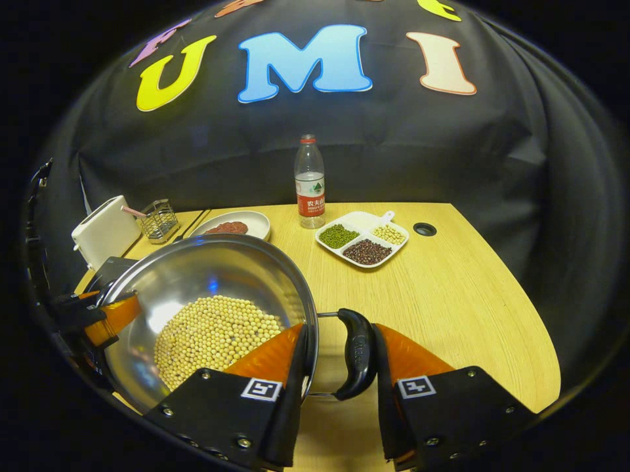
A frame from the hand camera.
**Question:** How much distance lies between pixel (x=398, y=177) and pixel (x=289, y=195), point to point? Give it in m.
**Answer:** Approximately 0.308 m

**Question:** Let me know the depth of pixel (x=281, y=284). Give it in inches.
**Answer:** Approximately 7.7 in

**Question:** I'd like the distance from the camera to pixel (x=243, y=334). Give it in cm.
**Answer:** Approximately 19.0 cm

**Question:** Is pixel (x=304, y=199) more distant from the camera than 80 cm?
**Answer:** No

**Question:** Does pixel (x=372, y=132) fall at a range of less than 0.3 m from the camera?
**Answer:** No

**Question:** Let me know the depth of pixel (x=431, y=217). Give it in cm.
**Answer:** Approximately 46.2 cm

